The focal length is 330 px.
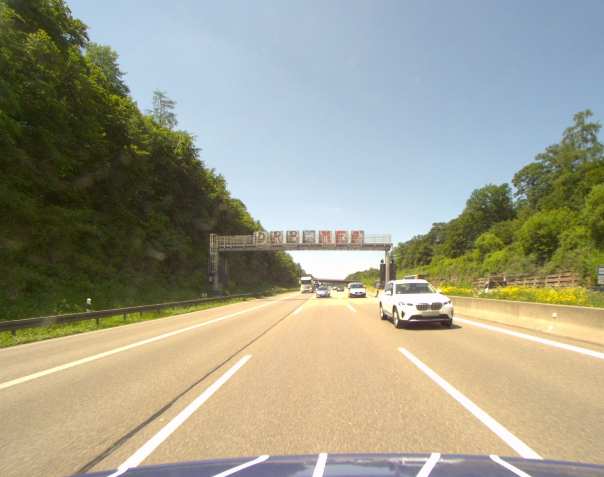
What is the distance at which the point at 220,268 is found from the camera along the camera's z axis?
131 feet

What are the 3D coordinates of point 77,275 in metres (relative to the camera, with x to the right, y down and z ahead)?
(-14.21, 2.48, 22.07)

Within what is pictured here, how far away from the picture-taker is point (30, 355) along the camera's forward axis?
9.40 m

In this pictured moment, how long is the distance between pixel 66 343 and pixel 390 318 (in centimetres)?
1133

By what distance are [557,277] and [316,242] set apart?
31.0m

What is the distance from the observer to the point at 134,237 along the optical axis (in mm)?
31489

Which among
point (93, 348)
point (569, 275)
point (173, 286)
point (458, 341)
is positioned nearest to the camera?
point (458, 341)

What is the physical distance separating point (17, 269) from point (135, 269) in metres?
11.5

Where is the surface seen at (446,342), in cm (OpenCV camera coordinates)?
(398, 284, 855)

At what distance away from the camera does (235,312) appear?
74.0ft

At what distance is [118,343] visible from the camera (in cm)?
1074

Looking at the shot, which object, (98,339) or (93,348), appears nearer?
(93,348)

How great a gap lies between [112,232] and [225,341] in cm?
2607

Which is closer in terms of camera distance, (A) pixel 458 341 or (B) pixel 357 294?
(A) pixel 458 341

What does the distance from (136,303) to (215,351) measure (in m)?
17.1

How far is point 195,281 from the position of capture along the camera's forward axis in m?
38.8

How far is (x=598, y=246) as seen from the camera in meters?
35.0

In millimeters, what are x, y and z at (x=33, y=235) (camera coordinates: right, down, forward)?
(-17789, 36, 23725)

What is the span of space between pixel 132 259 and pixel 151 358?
88.2 ft

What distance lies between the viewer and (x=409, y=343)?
859cm

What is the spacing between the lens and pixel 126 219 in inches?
1348

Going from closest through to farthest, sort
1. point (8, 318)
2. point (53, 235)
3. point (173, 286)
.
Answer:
point (8, 318) < point (53, 235) < point (173, 286)

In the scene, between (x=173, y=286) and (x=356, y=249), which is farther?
(x=356, y=249)
